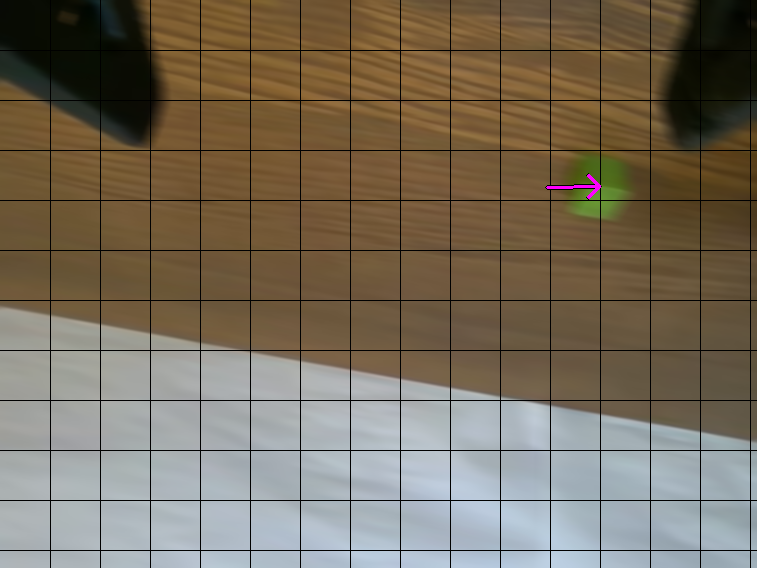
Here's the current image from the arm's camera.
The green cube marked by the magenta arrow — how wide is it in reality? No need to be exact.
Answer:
35 mm
